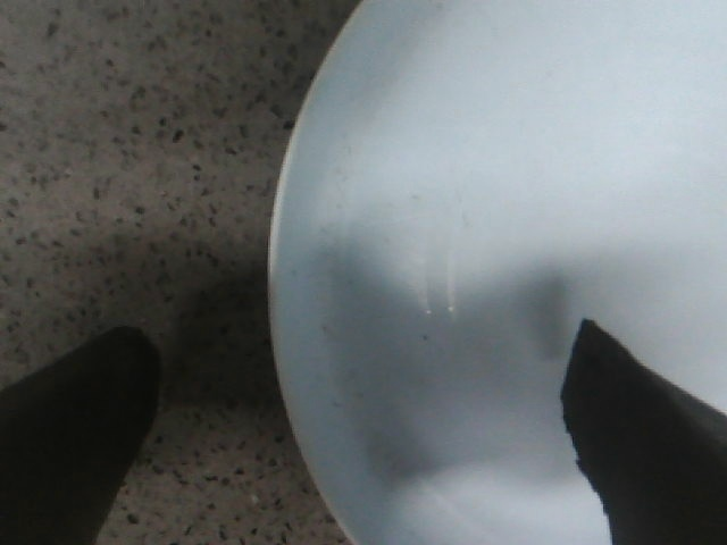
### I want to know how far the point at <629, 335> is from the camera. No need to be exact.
14 centimeters

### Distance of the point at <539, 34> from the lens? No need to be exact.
13 centimeters

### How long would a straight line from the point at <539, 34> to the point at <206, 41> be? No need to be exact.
8 centimeters

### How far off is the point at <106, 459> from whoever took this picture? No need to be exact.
9 centimeters

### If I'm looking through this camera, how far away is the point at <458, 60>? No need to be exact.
13 centimeters

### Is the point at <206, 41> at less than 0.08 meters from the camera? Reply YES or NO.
NO

